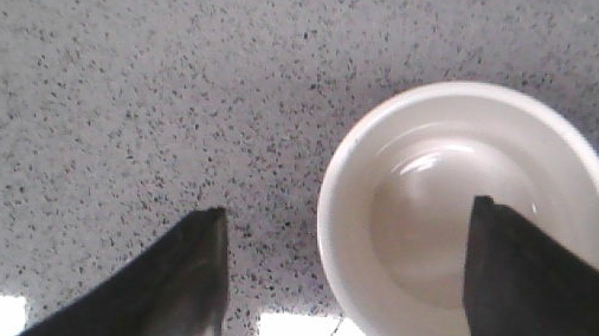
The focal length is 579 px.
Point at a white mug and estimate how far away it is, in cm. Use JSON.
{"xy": [438, 209], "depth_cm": 26.7}
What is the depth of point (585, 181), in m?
0.190
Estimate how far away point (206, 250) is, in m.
0.102
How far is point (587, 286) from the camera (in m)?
0.083
